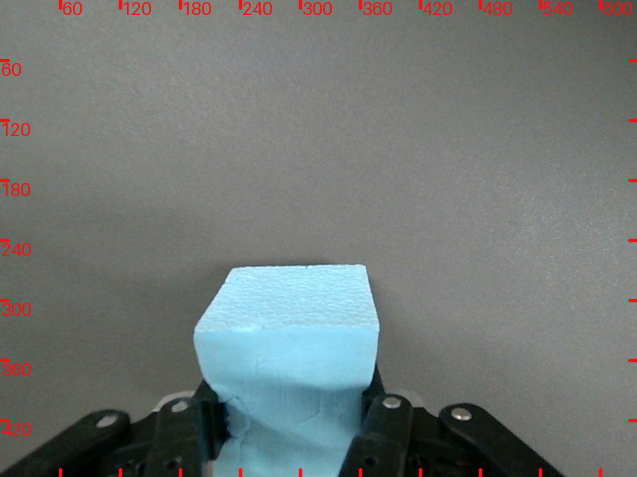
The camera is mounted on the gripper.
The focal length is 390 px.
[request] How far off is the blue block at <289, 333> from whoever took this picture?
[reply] 12.0 centimetres
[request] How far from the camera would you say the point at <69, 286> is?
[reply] 19.1 centimetres
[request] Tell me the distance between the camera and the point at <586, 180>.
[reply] 19.4 centimetres
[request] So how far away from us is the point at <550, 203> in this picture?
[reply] 19.4 centimetres
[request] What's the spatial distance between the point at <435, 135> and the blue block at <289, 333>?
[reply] 12.7 centimetres
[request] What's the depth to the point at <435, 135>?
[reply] 19.1 centimetres
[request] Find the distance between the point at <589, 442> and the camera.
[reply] 20.1 centimetres
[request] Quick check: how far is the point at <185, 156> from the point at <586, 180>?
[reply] 20.2 centimetres
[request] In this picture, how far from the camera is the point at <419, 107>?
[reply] 19.0 centimetres
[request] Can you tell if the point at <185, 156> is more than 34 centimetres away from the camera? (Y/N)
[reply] N
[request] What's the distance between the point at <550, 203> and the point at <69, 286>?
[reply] 24.5 centimetres
